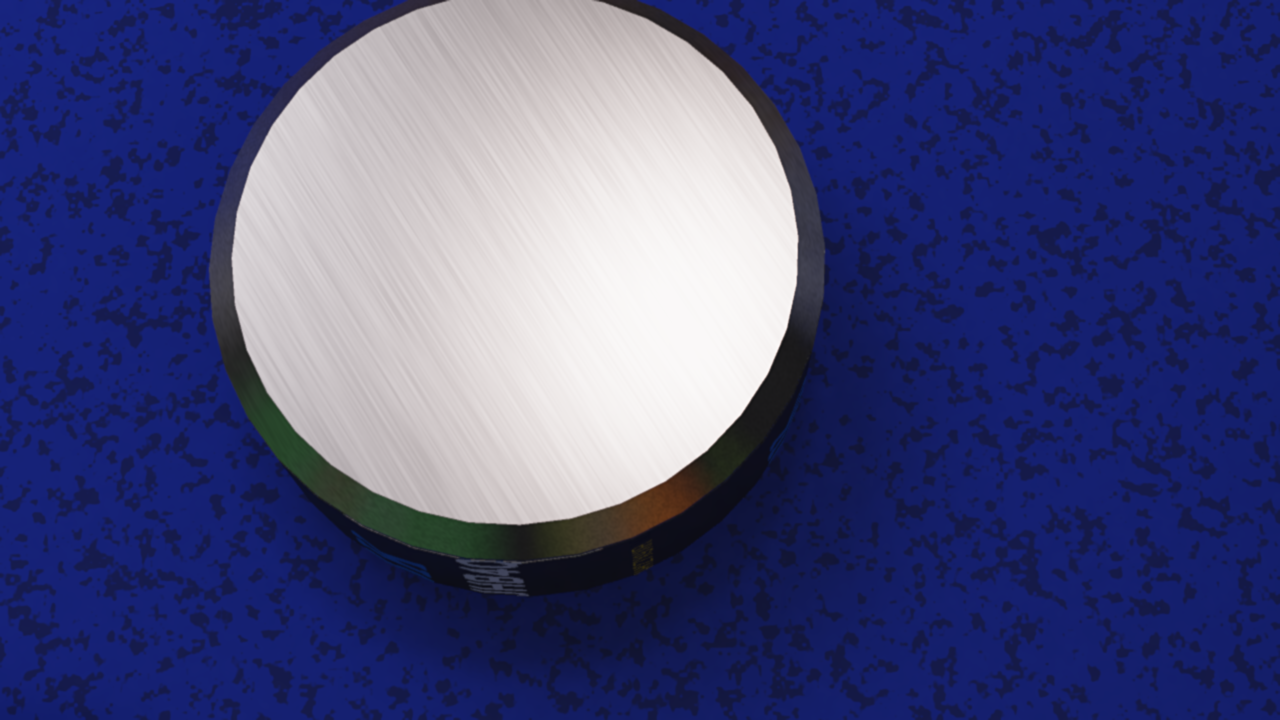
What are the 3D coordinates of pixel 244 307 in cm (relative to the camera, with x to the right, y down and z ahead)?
(-5.3, -0.7, 27.2)

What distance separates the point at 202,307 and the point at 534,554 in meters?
0.077

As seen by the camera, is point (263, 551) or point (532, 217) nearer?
point (532, 217)

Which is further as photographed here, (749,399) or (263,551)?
(263,551)

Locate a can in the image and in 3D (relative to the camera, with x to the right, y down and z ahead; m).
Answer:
(520, 287), at (-0.016, -0.010, 0.273)

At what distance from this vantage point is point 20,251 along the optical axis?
313 mm

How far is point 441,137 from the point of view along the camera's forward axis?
0.916 ft

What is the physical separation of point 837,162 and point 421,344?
80mm

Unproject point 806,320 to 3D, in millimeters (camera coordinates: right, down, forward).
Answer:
(23, -5, 273)

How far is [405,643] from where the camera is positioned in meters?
0.294

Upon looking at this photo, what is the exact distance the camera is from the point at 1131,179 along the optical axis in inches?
12.35

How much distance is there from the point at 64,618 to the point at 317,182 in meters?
0.076

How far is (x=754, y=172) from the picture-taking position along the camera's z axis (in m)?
0.277

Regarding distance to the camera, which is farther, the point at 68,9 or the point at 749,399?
the point at 68,9

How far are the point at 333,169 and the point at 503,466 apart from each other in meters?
0.049

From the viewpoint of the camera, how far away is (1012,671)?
0.292 m

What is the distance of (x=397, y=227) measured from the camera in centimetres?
27.6

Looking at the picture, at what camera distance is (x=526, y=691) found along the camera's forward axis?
292mm
